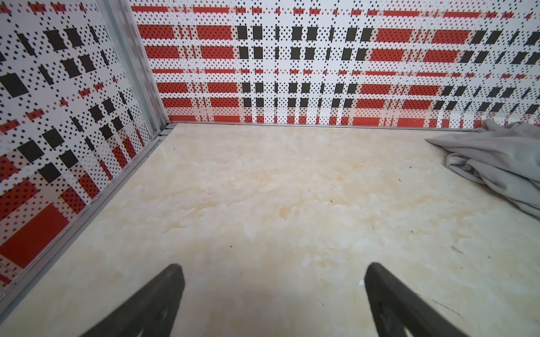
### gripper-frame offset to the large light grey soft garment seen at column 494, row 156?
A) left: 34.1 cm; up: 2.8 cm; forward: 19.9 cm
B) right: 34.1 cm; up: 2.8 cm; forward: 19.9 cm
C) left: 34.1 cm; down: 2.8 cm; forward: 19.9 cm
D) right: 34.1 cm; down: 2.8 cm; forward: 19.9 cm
D) right: 34.1 cm; down: 2.8 cm; forward: 19.9 cm

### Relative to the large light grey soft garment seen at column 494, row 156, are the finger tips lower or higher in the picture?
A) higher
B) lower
B) lower

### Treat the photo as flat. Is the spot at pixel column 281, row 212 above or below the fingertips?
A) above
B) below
A) above

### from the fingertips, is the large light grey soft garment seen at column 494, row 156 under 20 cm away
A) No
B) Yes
A) No

